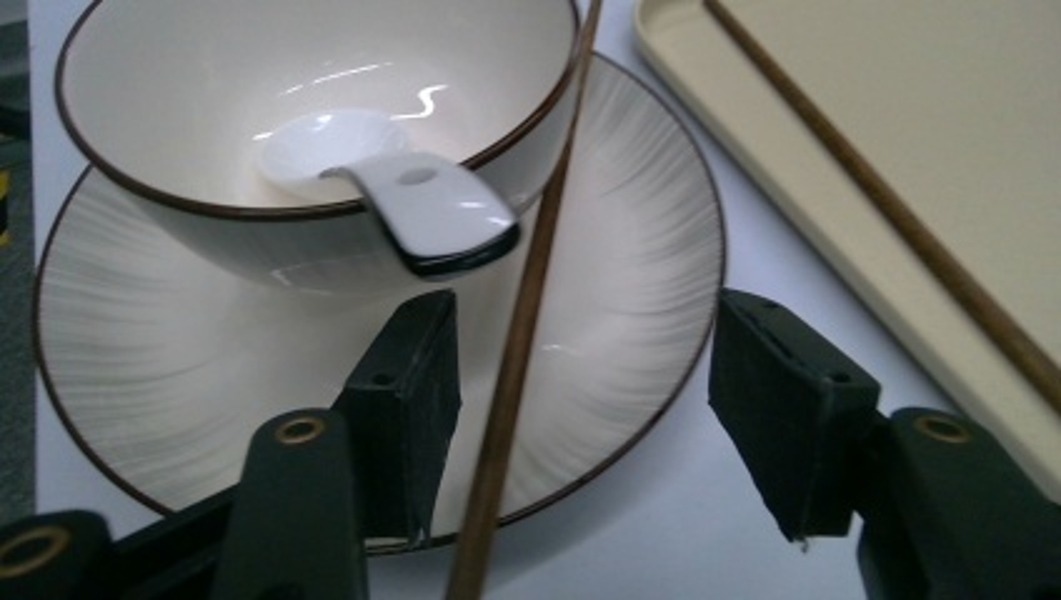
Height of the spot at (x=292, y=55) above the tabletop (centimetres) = 4.4
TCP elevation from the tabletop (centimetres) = 4.4
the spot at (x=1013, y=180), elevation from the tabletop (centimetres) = 0.0
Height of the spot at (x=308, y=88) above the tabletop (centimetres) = 3.6
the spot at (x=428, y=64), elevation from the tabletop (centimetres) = 3.5
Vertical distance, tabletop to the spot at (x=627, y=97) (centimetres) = 2.7
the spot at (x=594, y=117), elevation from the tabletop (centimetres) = 1.7
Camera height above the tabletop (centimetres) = 14.5
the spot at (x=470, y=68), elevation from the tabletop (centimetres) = 3.8
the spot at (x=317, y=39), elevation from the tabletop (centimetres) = 4.5
